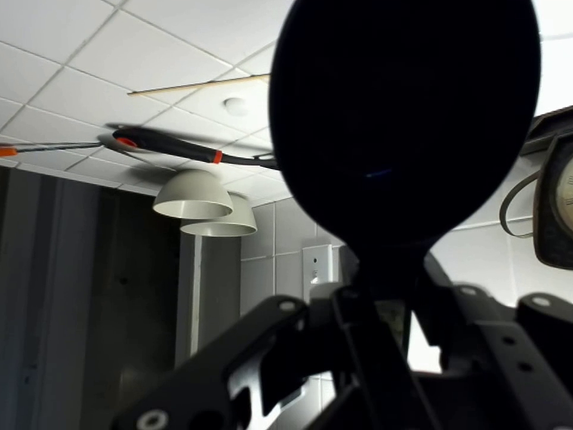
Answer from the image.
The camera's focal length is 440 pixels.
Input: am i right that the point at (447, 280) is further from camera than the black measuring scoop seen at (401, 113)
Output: no
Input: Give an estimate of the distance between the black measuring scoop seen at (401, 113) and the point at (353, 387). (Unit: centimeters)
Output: about 10.5 cm
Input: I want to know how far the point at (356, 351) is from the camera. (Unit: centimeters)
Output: about 9.3 cm
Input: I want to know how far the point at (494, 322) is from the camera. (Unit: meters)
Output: about 0.104 m
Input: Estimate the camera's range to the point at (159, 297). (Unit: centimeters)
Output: about 296.6 cm
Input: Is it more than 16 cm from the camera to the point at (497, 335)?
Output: no
